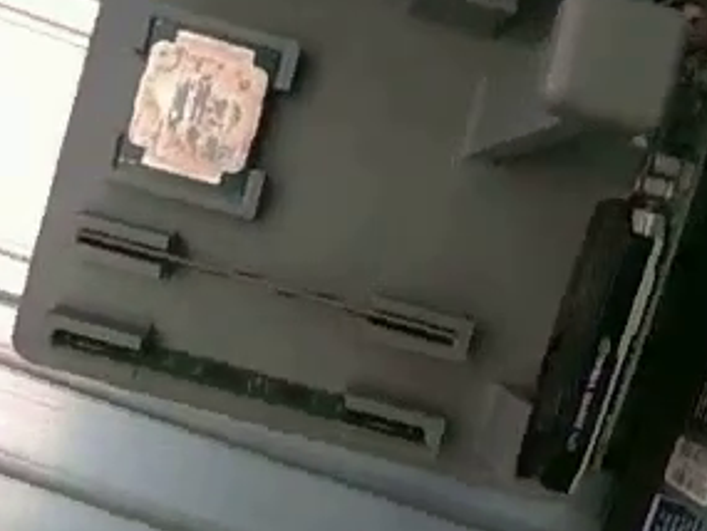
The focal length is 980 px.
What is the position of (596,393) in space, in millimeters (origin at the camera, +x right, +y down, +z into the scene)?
(72, 38, 295)

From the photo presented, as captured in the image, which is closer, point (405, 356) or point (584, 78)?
point (584, 78)

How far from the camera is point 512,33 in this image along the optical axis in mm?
359

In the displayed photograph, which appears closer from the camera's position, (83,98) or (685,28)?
(685,28)

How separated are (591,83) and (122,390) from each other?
218mm

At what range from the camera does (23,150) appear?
14.08 inches

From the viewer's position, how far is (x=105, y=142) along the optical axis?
1.151ft

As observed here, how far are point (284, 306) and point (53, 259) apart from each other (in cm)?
8.6

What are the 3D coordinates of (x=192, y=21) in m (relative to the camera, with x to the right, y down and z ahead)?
(-0.057, -0.086, 0.340)

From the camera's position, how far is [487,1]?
323 millimetres

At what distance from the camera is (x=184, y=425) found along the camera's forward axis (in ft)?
1.207

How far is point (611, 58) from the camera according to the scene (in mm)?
225

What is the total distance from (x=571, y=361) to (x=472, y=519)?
0.096 meters

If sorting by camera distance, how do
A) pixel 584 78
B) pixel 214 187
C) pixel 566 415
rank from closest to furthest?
pixel 584 78 < pixel 566 415 < pixel 214 187

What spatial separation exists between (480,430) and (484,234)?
7.3 centimetres

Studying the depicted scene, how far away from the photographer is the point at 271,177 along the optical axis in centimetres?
35.6

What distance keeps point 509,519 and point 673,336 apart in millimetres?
93

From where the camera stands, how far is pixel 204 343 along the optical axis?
1.174ft

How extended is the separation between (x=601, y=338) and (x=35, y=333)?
200mm

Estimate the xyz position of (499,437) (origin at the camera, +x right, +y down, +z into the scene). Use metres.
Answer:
(0.053, 0.063, 0.358)

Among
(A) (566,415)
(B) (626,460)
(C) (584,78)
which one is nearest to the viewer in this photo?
(C) (584,78)

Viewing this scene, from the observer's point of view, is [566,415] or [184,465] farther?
[184,465]

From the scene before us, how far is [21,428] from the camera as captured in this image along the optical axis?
0.363 metres
